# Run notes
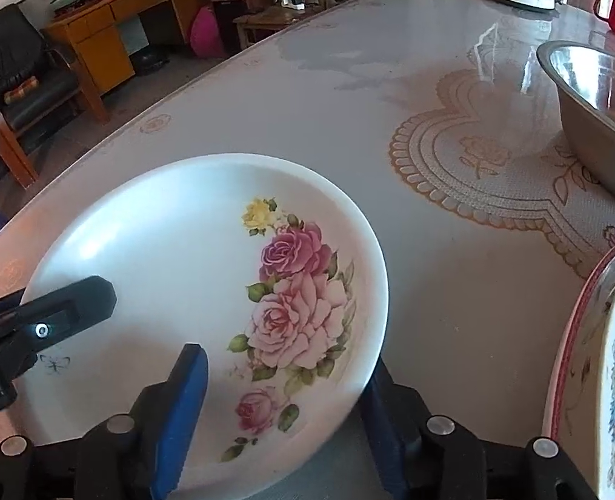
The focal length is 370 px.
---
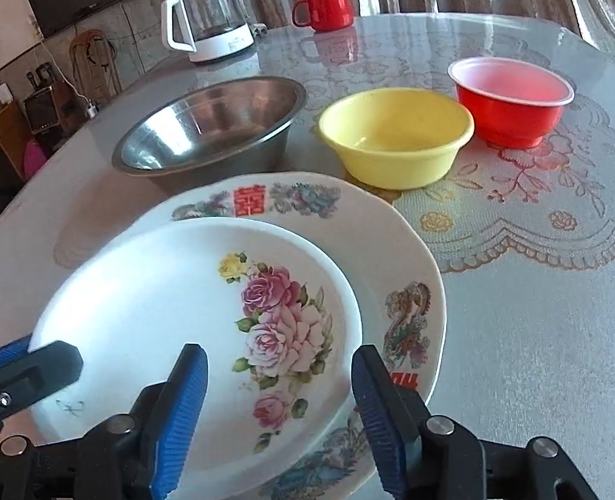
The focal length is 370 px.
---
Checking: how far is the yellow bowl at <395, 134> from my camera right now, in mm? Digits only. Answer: 300
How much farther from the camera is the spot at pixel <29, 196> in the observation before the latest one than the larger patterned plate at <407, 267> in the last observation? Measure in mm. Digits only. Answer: 1509
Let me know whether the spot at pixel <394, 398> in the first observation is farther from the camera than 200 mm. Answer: nope
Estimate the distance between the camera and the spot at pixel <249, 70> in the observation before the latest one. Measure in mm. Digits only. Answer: 306
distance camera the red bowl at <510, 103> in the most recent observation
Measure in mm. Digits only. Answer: 234
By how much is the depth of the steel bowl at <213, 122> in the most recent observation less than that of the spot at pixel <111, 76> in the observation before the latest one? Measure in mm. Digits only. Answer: 1752
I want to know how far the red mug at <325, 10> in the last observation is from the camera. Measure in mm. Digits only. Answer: 615
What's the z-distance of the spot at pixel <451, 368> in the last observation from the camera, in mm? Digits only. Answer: 161
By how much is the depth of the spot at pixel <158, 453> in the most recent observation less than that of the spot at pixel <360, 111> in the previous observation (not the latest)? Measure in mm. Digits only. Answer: 169
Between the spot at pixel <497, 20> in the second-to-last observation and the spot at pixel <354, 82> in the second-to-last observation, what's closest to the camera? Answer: spot at pixel <354, 82> in the second-to-last observation
